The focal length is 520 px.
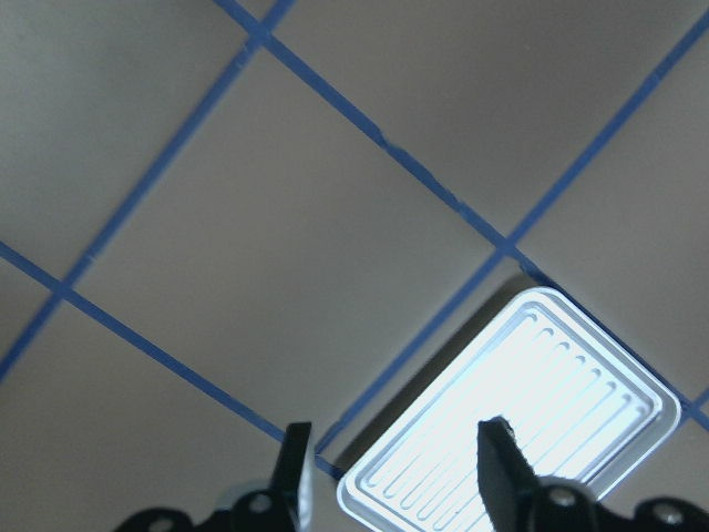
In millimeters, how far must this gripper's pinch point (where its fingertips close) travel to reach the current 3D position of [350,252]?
247

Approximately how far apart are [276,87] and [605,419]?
388mm

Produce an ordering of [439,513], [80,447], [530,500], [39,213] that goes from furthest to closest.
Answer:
1. [439,513]
2. [80,447]
3. [39,213]
4. [530,500]

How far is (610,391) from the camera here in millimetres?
443

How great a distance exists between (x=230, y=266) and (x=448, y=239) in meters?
0.168

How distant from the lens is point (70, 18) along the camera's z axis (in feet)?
1.124

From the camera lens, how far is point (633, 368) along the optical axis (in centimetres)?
43.5

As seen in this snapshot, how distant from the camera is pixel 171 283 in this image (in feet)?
1.293

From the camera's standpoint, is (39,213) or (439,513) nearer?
(39,213)

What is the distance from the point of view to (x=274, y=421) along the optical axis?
43.0cm

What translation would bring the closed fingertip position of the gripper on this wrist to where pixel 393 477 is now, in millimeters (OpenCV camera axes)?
(21, 126, 289)

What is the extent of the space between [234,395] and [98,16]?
29.3 cm

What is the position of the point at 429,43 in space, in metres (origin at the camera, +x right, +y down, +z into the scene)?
(0.051, -0.156, 0.361)

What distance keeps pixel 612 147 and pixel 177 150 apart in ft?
1.055

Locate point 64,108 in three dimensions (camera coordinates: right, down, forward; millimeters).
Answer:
(-203, -110, 357)

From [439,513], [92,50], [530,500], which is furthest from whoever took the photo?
[439,513]

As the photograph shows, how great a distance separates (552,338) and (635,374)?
84mm

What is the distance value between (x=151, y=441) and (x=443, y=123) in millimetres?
346

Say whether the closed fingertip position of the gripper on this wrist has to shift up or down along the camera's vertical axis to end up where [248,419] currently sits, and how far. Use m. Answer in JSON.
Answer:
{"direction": "down", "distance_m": 0.070}

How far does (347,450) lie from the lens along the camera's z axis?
44.2cm

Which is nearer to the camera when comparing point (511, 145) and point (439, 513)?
point (511, 145)

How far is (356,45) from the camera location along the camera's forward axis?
1.175ft

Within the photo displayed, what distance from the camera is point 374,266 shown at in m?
0.401

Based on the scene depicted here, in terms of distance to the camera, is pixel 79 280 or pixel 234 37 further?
pixel 79 280

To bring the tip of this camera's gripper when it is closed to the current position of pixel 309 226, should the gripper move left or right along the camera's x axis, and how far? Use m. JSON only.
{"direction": "left", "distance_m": 0.047}

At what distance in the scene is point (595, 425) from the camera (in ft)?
1.478

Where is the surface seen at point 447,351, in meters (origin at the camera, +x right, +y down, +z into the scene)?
(0.074, 0.071, 0.424)
